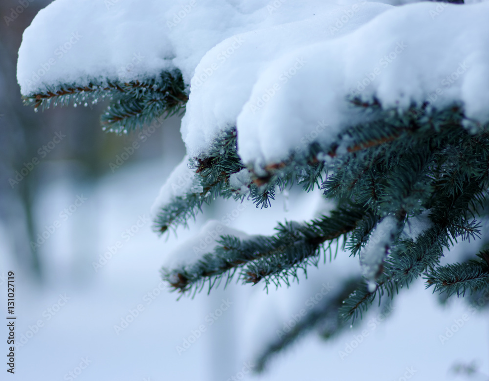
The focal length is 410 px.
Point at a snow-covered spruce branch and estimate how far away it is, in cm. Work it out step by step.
Location: (265, 252)
Endpoints: (169, 284), (360, 218)
Apparent size = sqrt((360 - 169)**2 + (284 - 218)**2) = 202 px
Actual size ~ 17.0 cm
Depth = focal length * actual size / apparent size = 410 * 17.0 / 202 = 34.5 cm
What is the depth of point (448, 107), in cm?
20.7
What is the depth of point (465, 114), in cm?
20.5
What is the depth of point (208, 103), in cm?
25.7
